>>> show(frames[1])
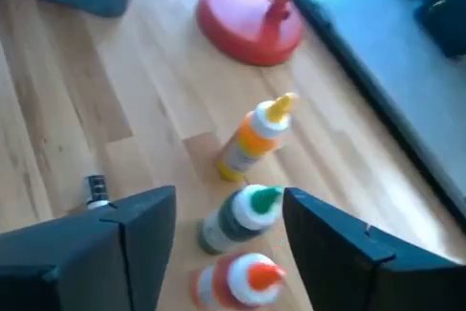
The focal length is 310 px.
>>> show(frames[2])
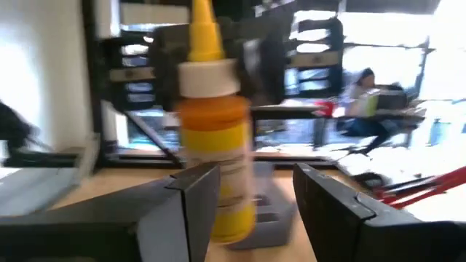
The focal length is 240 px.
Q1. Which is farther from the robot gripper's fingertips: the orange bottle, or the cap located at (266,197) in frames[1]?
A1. the orange bottle

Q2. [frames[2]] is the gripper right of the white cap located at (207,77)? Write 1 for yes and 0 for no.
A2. 1

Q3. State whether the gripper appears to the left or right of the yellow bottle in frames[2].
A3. right

